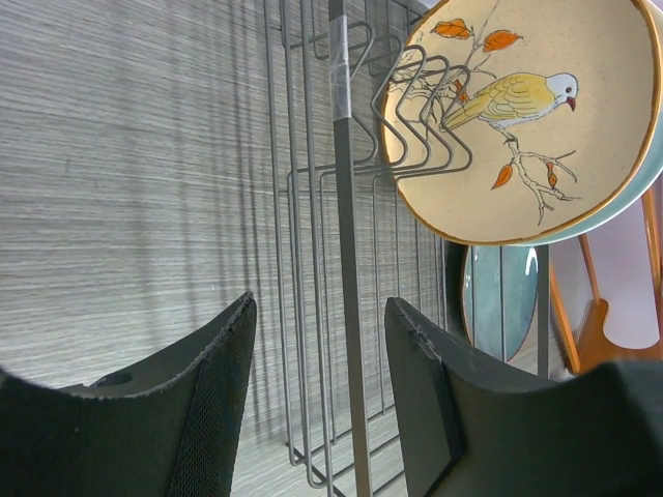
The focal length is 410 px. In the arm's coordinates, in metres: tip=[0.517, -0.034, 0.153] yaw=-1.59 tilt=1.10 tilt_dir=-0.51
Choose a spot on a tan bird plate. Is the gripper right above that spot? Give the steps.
Tan bird plate: at (551, 113)
Where the gripper would land: (175, 285)
Gap right in the picture ≈ 0.200 m
Gap up in the picture ≈ 0.117 m
Picture right, in the arm's axes = (cos(yaw), sin(yaw)) = (cos(-1.59), sin(-1.59)) = (-0.019, -1.000)
Picture up, in the arm's axes = (-sin(yaw), cos(yaw)) = (1.000, -0.019)
Move = gap right × picture right + gap up × picture up = 0.200 × (-0.019, -1.000) + 0.117 × (1.000, -0.019) = (0.113, -0.202) m
New position = tip + move = (0.517, -0.034) + (0.113, -0.202) = (0.630, -0.236) m
Distance to move = √(0.113² + (-0.202)²) = 0.231 m
Lined up (within 0.02 m)? 0.231 ≥ 0.02, so no
